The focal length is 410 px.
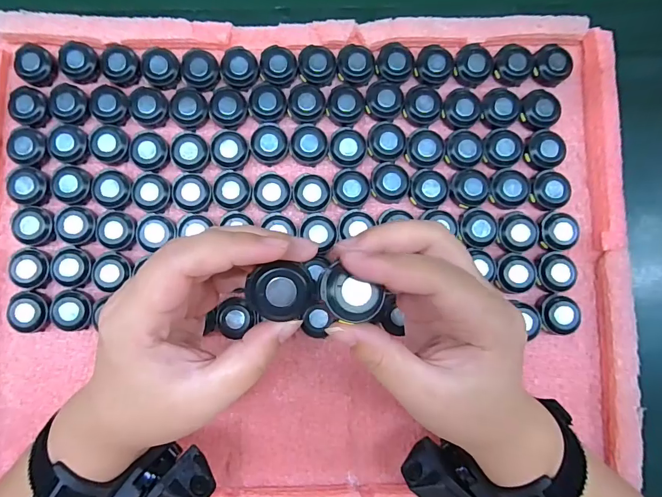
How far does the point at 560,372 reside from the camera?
0.32 m

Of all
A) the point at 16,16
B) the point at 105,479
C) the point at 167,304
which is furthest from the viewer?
the point at 16,16

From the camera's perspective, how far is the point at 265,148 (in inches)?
12.10

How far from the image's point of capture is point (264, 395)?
30.3 centimetres

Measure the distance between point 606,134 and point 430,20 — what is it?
0.16 meters

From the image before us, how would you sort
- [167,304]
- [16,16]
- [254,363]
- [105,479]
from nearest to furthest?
[167,304] < [254,363] < [105,479] < [16,16]

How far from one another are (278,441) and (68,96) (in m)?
0.30

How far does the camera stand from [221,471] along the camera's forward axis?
295 millimetres

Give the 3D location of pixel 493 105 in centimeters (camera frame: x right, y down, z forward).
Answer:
(12.5, -11.1, 32.6)

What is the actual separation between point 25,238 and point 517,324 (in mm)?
328

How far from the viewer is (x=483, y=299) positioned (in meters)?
0.18

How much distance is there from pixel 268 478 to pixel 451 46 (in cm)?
36.3

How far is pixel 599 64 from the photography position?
1.102 feet

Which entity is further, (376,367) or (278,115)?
(278,115)

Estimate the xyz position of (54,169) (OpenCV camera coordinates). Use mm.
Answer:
(-214, -61, 299)

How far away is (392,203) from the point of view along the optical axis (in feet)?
1.06

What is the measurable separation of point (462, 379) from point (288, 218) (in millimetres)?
177

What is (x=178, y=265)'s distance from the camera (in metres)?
0.15

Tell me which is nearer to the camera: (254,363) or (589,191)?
(254,363)

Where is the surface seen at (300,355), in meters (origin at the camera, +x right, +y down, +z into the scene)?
(-0.024, 0.081, 0.309)

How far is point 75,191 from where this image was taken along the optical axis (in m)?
0.29

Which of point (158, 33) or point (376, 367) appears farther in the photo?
point (158, 33)

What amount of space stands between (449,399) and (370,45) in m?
0.27
